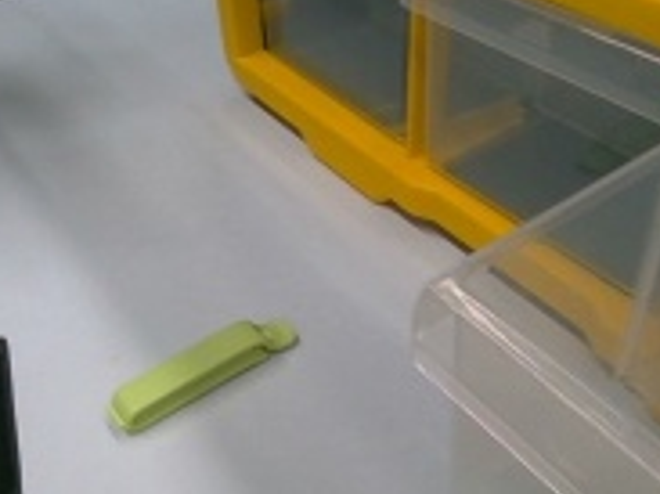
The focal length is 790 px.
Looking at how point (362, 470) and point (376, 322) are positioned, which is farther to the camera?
point (376, 322)

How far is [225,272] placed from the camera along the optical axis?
1.008ft

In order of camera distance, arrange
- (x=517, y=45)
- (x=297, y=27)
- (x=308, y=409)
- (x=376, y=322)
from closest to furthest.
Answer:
(x=517, y=45)
(x=308, y=409)
(x=376, y=322)
(x=297, y=27)

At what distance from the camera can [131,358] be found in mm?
273

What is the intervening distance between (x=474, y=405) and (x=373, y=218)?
192 millimetres

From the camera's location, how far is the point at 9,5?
1.730 ft

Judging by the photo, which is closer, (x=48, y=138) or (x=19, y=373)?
(x=19, y=373)

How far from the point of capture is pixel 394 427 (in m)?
0.245

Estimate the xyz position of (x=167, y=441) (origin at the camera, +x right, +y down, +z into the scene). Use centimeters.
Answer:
(-5.2, 6.2, 24.5)

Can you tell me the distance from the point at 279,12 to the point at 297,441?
211mm

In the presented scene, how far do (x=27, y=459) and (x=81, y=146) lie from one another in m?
0.187

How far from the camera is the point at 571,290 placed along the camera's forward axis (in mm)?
181

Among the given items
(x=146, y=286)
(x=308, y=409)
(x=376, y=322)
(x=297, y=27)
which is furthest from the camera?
(x=297, y=27)

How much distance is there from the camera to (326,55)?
1.143ft

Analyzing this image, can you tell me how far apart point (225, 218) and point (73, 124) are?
0.121m

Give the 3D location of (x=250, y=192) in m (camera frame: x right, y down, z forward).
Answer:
(-0.035, -0.023, 0.348)

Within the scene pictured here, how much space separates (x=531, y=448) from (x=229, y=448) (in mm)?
132

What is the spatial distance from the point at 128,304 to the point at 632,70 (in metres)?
0.191

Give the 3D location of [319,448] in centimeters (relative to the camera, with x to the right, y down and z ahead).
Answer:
(-0.4, 6.3, 24.0)

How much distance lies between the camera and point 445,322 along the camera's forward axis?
0.144 metres

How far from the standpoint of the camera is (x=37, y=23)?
501 mm

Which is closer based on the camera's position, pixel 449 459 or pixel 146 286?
pixel 449 459

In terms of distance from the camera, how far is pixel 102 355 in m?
0.276
